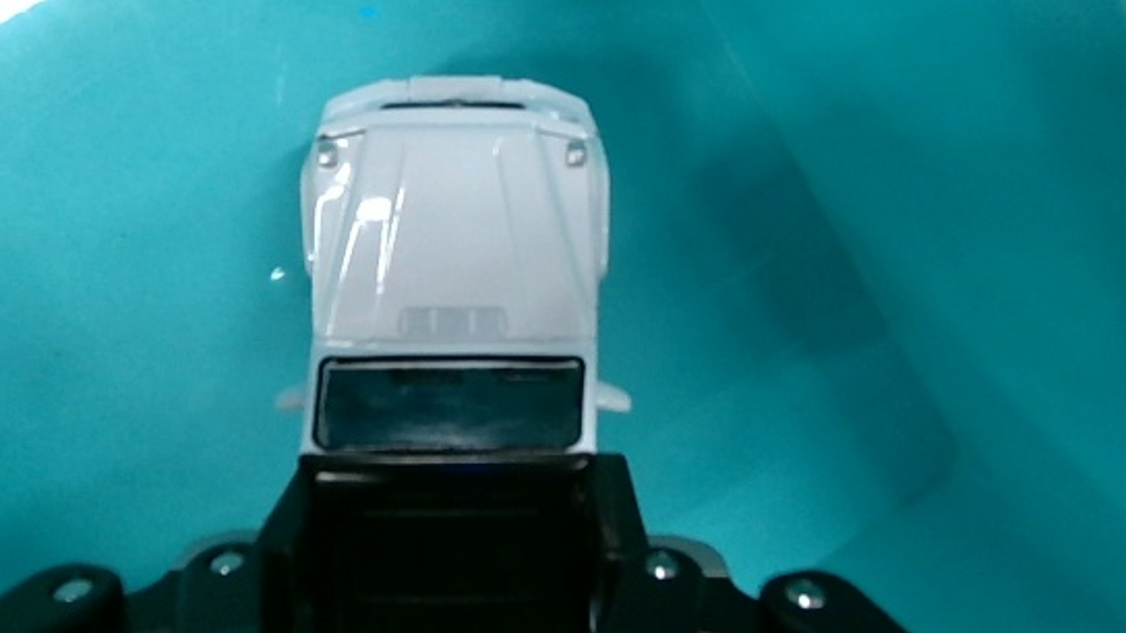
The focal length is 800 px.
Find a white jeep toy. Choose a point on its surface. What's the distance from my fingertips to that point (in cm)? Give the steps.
Where the fingertips would meet: at (469, 497), depth ≈ 16.4 cm
White jeep toy: at (456, 193), depth ≈ 13.3 cm
Forward = object depth - fingertip depth = 13.3 - 16.4 = -3.1 cm
Right of the fingertips ≈ 0.0 cm
Down from the fingertips ≈ -6.2 cm
Straight-line distance = √(forward² + right² + down²) = √((-3.1)² + 0.0² + (-6.2)²) = 6.9 cm
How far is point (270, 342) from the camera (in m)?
0.181
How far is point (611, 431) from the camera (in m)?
0.201
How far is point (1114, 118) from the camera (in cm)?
9.0
